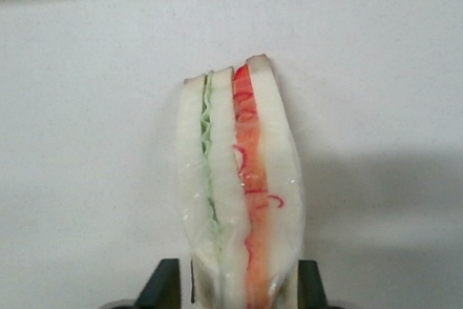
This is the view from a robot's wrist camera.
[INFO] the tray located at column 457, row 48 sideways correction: right: 107 mm
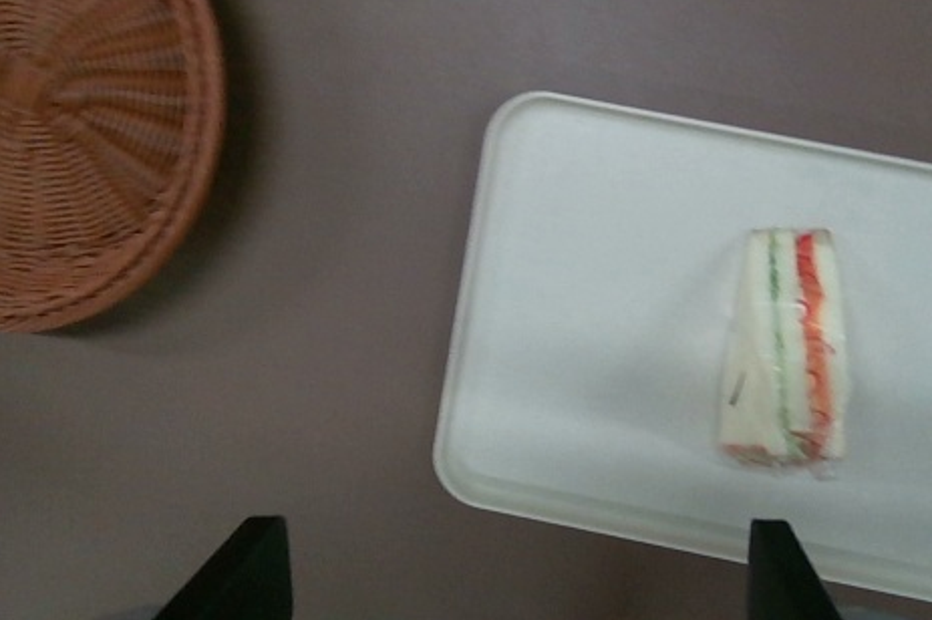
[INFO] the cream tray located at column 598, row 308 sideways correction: right: 24 mm
